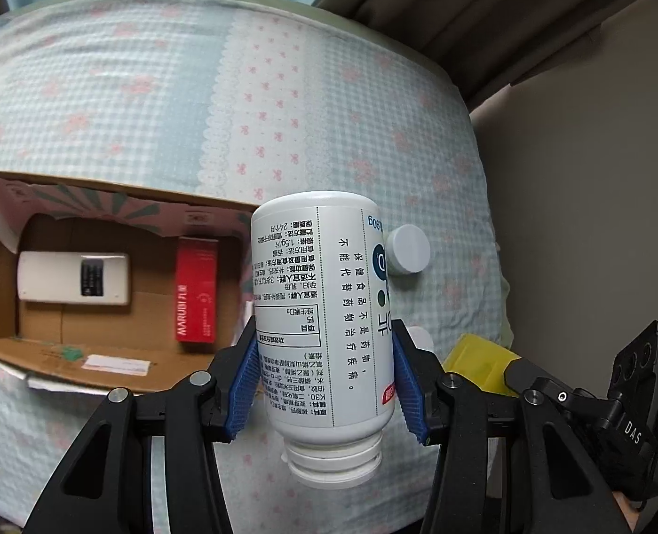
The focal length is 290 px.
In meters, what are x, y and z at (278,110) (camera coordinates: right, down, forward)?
(-0.074, -0.227, 0.373)

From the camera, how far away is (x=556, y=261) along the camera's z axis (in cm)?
55.6

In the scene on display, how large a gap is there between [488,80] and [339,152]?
0.62 metres

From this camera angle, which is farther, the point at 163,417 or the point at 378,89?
the point at 378,89

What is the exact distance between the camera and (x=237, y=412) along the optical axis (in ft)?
0.24

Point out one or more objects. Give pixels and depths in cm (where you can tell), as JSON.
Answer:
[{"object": "white pill bottle", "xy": [323, 321], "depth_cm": 8.4}, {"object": "red packet", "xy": [196, 291], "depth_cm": 26.3}, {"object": "roll", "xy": [478, 364]}, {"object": "wall", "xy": [586, 199]}, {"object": "white remote", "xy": [74, 278]}]

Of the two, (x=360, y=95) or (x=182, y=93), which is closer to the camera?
(x=182, y=93)

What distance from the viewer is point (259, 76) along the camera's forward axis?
1.204 feet

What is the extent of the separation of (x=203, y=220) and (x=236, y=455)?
272 mm

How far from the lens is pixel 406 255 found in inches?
15.16

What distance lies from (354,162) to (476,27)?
60.4 centimetres

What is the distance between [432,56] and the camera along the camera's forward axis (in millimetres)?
634

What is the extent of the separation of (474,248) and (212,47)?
0.59 m

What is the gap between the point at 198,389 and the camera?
72 millimetres

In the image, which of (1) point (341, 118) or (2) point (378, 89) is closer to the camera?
(1) point (341, 118)

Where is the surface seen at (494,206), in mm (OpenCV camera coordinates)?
(482, -170, 733)

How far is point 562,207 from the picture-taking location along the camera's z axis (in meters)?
0.53

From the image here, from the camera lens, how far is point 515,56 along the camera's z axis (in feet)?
1.67
